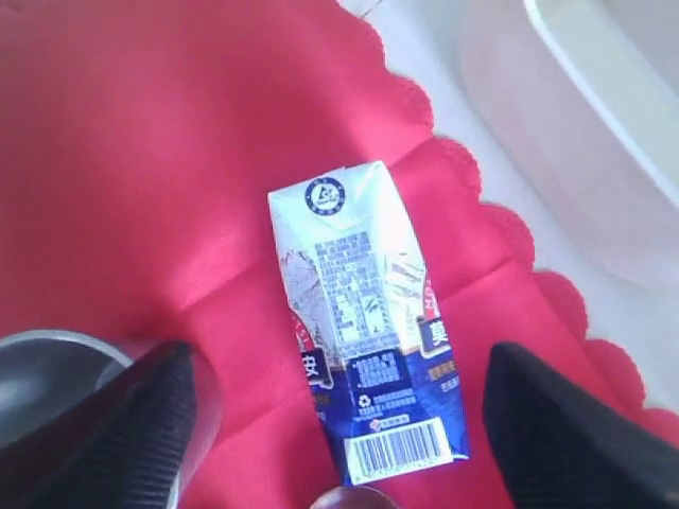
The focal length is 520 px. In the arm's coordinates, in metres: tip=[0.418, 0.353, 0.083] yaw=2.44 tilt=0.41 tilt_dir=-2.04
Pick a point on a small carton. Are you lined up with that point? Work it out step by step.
Small carton: pixel (365, 378)
Where the gripper would land: (354, 345)
Gap right in the picture ≈ 0.003 m
Gap up in the picture ≈ -0.010 m
Picture right, in the arm's axes = (cos(yaw), sin(yaw)) = (cos(2.44), sin(2.44)) = (-0.764, 0.645)
Picture up, in the arm's axes = (-sin(yaw), cos(yaw)) = (-0.645, -0.764)
Move = gap right × picture right + gap up × picture up = 0.003 × (-0.764, 0.645) + (-0.010) × (-0.645, -0.764) = (0.004, 0.010) m
Goal = tip + move = (0.418, 0.353) + (0.004, 0.010) = (0.422, 0.363) m
Length of the move = √(0.004² + 0.010²) = 0.011 m
Lined up (within 0.02 m)? 0.011 < 0.02, so yes
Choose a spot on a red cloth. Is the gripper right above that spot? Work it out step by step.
Red cloth: pixel (127, 171)
Where the gripper would land: (354, 345)
Gap right in the picture ≈ -0.101 m
Gap up in the picture ≈ 0.064 m
Picture right, in the arm's axes = (cos(yaw), sin(yaw)) = (cos(2.44), sin(2.44)) = (-0.764, 0.645)
Picture up, in the arm's axes = (-sin(yaw), cos(yaw)) = (-0.645, -0.764)
Move = gap right × picture right + gap up × picture up = -0.101 × (-0.764, 0.645) + 0.064 × (-0.645, -0.764) = (0.036, -0.114) m
Goal = tip + move = (0.418, 0.353) + (0.036, -0.114) = (0.454, 0.239) m
Length of the move = √(0.036² + (-0.114)²) = 0.120 m
Lined up (within 0.02 m)? 0.120 ≥ 0.02, so no
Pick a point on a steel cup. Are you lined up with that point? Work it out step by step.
Steel cup: pixel (48, 366)
Where the gripper would land: (354, 345)
Gap right in the picture ≈ -0.115 m
Gap up in the picture ≈ -0.014 m
Picture right, in the arm's axes = (cos(yaw), sin(yaw)) = (cos(2.44), sin(2.44)) = (-0.764, 0.645)
Picture up, in the arm's axes = (-sin(yaw), cos(yaw)) = (-0.645, -0.764)
Move = gap right × picture right + gap up × picture up = -0.115 × (-0.764, 0.645) + (-0.014) × (-0.645, -0.764) = (0.097, -0.063) m
Goal = tip + move = (0.418, 0.353) + (0.097, -0.063) = (0.515, 0.290) m
Length of the move = √(0.097² + (-0.063)²) = 0.116 m
Lined up (within 0.02 m)? 0.116 ≥ 0.02, so no
